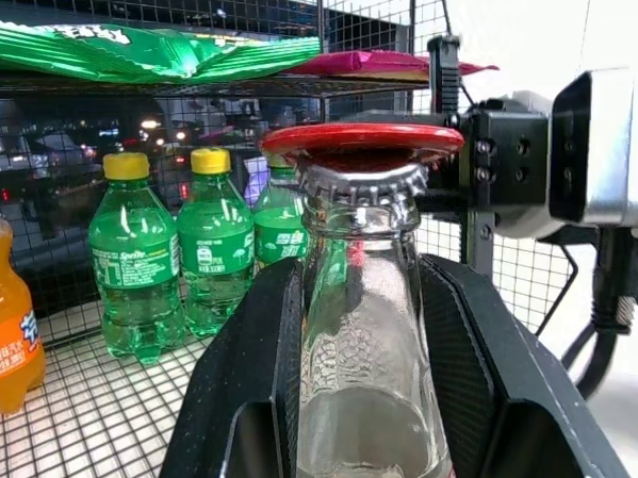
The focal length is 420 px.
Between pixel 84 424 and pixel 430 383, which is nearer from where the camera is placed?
pixel 430 383

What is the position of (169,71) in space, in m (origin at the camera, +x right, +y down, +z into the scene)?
(-0.064, -0.073, 0.182)

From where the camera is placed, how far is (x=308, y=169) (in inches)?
3.59

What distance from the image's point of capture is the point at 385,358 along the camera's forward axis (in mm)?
94

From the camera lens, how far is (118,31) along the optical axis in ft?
0.567

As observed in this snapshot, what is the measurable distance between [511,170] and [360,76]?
14.6 centimetres

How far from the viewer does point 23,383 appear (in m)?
0.285

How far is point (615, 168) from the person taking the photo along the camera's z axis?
0.119 m

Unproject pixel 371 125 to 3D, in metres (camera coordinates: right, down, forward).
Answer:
(0.011, -0.023, 0.085)

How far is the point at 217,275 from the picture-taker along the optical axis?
13.41 inches

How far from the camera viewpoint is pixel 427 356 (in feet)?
0.322

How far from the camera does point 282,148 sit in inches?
3.52

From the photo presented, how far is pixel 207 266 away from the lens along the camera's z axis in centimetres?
33.5

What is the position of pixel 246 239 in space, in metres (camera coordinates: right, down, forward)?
(-0.059, 0.000, 0.345)

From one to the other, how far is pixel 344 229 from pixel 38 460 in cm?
26.6

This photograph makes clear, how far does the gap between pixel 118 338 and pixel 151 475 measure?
0.412 feet

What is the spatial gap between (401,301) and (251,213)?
0.288 m

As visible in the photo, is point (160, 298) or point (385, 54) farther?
point (160, 298)

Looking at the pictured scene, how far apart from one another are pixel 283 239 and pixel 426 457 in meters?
0.274

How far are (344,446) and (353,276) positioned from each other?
41 millimetres

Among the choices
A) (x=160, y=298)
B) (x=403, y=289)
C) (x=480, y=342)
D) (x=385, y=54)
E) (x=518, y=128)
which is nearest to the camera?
(x=480, y=342)

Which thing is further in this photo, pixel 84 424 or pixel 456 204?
pixel 84 424

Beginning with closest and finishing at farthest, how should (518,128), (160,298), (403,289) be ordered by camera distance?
(403,289) → (518,128) → (160,298)
